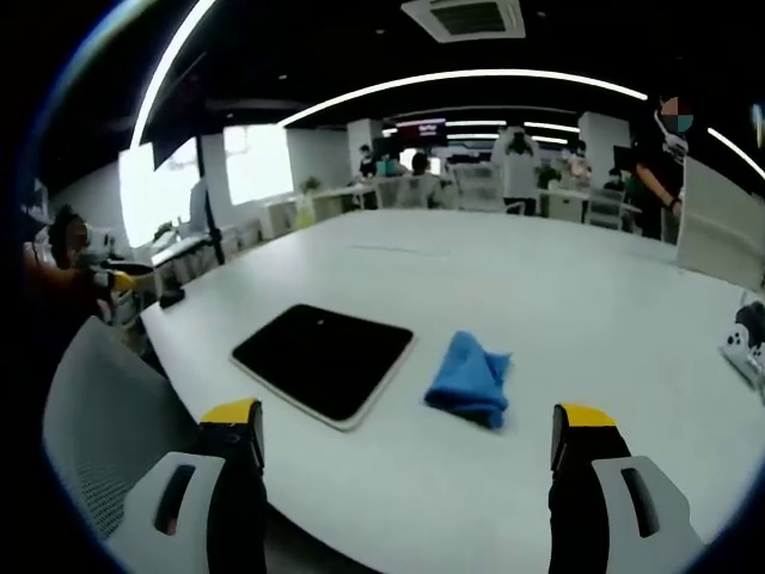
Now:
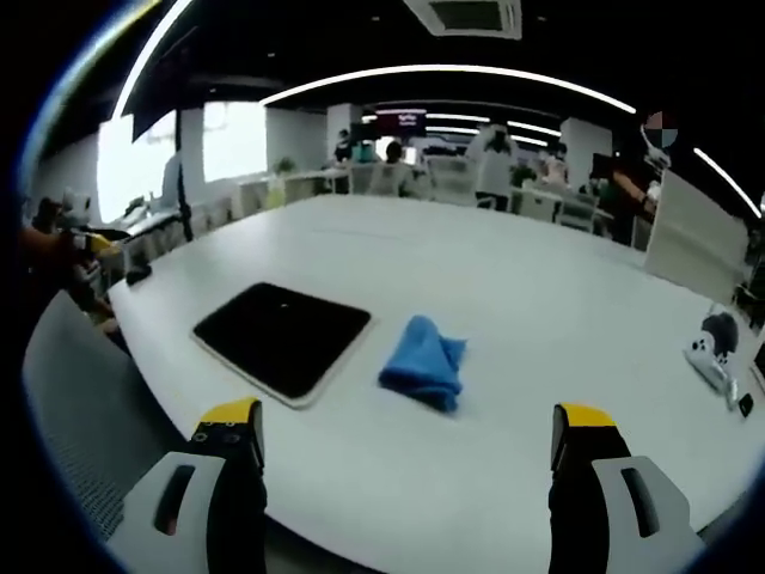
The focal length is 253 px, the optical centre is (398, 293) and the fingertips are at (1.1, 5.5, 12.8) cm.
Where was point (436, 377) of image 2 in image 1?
[481, 393]
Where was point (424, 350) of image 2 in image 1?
[469, 367]
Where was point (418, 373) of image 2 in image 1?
[464, 391]
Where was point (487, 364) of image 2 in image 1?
[529, 377]
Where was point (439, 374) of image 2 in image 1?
[484, 391]
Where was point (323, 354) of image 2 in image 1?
[367, 376]
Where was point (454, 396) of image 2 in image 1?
[500, 412]
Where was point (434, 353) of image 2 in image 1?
[479, 369]
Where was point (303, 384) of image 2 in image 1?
[348, 406]
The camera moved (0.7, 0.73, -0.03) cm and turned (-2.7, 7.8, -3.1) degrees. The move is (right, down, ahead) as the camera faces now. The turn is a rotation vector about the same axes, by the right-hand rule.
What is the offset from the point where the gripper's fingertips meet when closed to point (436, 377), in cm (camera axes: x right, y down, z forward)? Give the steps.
Same point in image 1: (481, 393)
Lens distortion: small
With the camera's turn undone = (481, 393) rotated by (2.7, -7.8, 3.1) degrees = (438, 380)
Parallax in y = 380 - 377 = 3 px, too small to triangulate
Depth by eye ≈ 20.8 cm
Right of the camera ≈ 3.3 cm
Down from the camera ≈ 7.3 cm
Offset = (right, down, depth) - fingertips = (3.3, 7.3, 20.8) - (1.1, 5.5, 12.8) = (2.2, 1.8, 8.0) cm
Between the fingers? no
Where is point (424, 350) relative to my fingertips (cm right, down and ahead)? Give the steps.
Same point in image 1: (469, 367)
Lens distortion: small
With the camera's turn undone = (469, 367) rotated by (2.7, -7.8, 3.1) degrees = (429, 355)
Parallax in x = 429 - 424 = 5 px, too small to triangulate
Depth by eye ≈ 24.1 cm
Right of the camera ≈ 2.6 cm
Down from the camera ≈ 5.6 cm
Offset = (right, down, depth) - fingertips = (2.6, 5.6, 24.1) - (1.1, 5.5, 12.8) = (1.5, 0.1, 11.3) cm
Between the fingers? no
